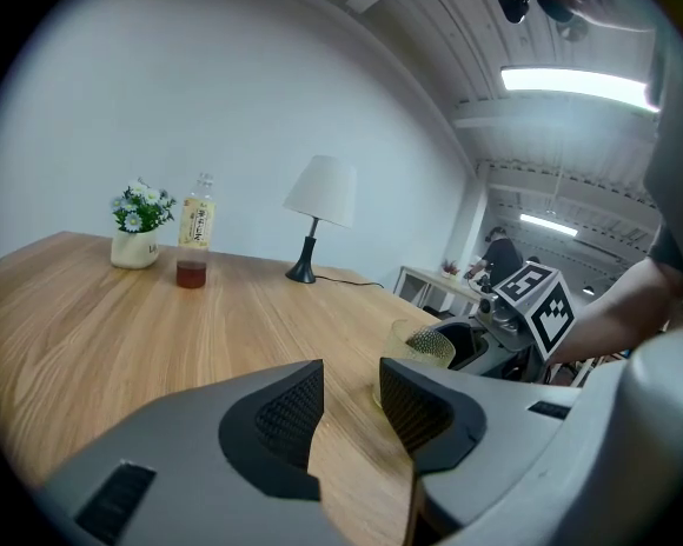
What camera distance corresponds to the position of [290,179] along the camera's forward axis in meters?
0.950

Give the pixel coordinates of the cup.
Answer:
[424, 348]

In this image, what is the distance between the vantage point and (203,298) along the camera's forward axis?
0.276m

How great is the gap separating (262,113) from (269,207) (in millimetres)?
544

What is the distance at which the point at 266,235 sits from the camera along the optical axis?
1016 millimetres

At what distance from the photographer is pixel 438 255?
6.953 ft

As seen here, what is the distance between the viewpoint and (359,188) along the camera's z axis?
116.5 centimetres

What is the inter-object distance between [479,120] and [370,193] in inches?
53.27

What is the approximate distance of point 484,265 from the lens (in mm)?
1352

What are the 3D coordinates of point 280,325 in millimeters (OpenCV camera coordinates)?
(-103, 89, 288)

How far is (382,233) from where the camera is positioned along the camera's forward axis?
4.680ft

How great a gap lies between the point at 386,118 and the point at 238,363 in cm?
157.8

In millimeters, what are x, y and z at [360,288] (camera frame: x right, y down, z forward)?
(64, 53, 584)

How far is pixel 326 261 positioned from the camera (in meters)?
1.245

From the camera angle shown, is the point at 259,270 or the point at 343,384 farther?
the point at 259,270

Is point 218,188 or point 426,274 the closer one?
point 218,188

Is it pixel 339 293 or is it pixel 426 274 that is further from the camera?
pixel 426 274

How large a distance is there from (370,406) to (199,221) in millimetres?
346
